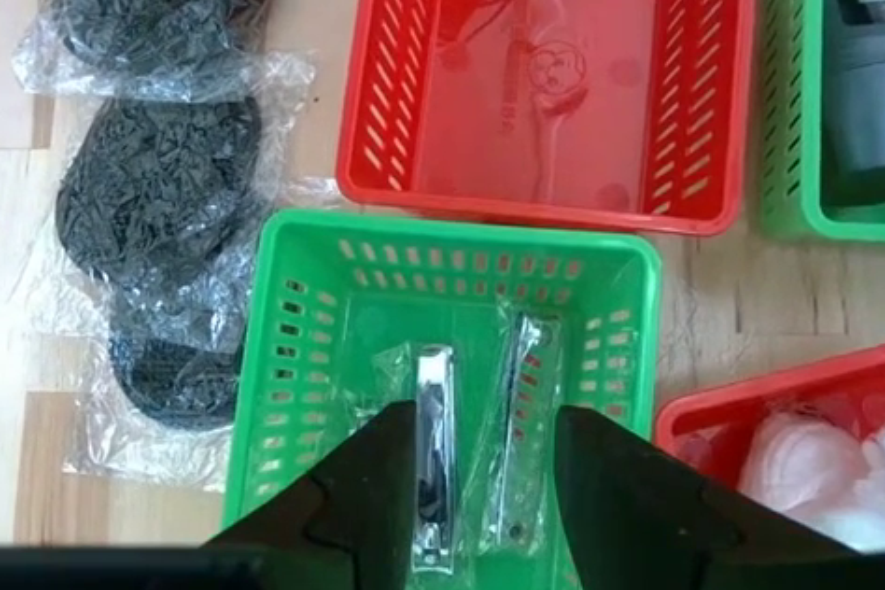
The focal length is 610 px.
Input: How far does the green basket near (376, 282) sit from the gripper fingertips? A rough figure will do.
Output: 11 cm
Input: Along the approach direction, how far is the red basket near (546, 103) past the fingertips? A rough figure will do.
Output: 15 cm
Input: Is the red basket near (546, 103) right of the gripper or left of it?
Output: Right
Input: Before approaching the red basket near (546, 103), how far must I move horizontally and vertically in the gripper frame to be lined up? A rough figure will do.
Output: 3 cm to the right, 5 cm up
